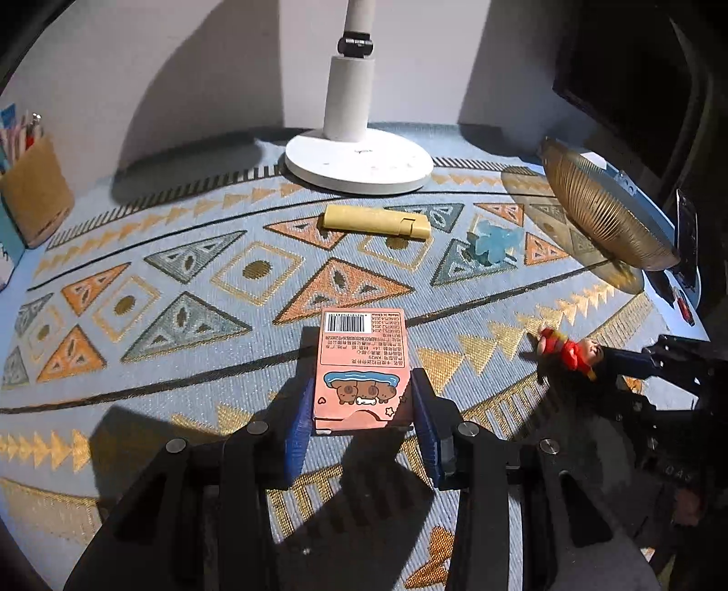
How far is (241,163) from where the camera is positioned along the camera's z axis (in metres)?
0.26

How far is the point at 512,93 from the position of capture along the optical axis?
12.92 inches

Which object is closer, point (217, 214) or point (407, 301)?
point (407, 301)

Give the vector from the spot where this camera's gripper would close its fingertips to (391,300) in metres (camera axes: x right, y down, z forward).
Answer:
(0.019, -0.036, 0.035)

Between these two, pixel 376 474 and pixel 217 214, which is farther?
pixel 217 214

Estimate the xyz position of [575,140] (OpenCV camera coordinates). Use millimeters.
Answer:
(524, -397, 441)

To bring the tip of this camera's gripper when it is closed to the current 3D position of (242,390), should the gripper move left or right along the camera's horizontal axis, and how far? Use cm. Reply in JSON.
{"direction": "left", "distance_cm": 5.7}

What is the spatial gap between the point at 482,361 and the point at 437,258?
0.08 m

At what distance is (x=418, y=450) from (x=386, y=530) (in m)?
0.04

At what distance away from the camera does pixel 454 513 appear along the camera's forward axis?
3.73 inches

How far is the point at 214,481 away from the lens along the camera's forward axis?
0.06m

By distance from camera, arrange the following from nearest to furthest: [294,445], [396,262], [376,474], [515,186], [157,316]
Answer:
[294,445] < [376,474] < [157,316] < [396,262] < [515,186]

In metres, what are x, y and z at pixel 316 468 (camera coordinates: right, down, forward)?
(-0.019, 0.071, 0.104)

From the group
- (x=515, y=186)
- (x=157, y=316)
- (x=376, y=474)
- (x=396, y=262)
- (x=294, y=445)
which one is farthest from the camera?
(x=515, y=186)

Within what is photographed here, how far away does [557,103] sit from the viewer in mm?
350

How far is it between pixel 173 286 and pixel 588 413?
0.29 metres

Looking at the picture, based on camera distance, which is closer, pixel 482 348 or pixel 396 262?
pixel 482 348

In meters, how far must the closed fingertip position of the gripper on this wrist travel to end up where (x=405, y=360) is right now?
0.03

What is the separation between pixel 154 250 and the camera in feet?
0.56

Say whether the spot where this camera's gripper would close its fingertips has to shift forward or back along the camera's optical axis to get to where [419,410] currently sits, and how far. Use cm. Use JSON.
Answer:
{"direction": "back", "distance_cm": 3.6}

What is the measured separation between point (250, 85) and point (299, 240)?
23.7 centimetres

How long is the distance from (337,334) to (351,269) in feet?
0.21

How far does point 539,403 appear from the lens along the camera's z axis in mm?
132

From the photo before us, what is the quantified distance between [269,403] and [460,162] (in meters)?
0.36

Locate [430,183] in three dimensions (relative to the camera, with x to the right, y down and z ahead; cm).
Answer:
(7.3, -12.4, 26.6)

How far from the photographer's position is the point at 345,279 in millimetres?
172

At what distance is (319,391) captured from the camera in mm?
105
